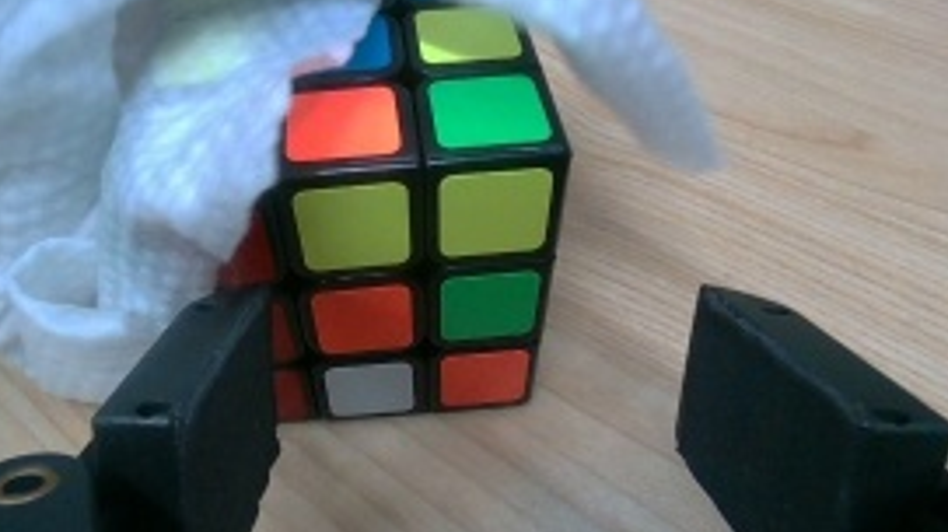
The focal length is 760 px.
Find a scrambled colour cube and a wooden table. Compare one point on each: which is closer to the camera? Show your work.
Scrambled colour cube: at (418, 239), depth ≈ 8.9 cm
Wooden table: at (890, 99), depth ≈ 18.9 cm
Comparison: 8.9 < 18.9
Closer to the camera: scrambled colour cube
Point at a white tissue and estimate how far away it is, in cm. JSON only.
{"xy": [33, 187], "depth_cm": 12.0}
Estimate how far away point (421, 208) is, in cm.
8.5
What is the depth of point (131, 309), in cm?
10.0
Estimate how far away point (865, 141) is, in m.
0.179
